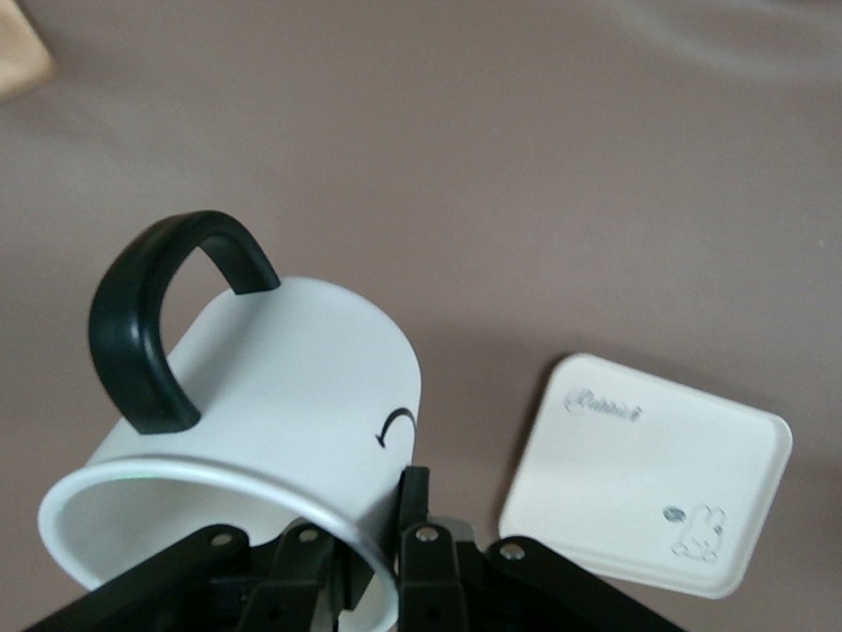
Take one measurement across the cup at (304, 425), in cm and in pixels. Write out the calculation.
Actual size ≈ 8.3 cm
Endpoints: (109, 393), (412, 443)
Size in the image = √((412 - 109)² + (443 - 393)²) = 307 px
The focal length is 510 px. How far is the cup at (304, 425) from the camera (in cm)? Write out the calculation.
Distance from the camera = focal length · actual size / size in the image = 510 · 8.3 / 307 = 13.8 cm
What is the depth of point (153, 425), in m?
0.116
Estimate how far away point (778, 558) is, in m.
0.600
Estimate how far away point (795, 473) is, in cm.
59.0
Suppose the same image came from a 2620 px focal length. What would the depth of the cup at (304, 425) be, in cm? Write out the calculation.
Distance from the camera = focal length · actual size / size in the image = 2620 · 8.3 / 307 = 70.8 cm
